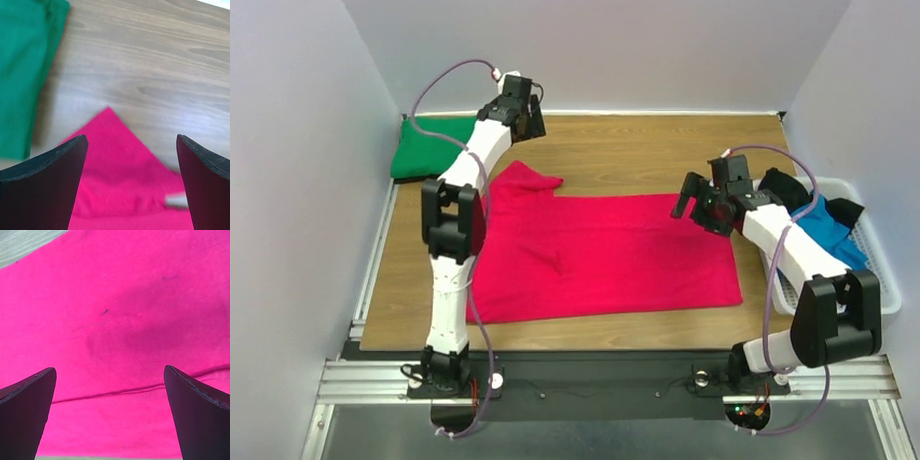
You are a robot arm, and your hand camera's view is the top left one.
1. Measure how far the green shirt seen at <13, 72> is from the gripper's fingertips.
around 15.6 cm
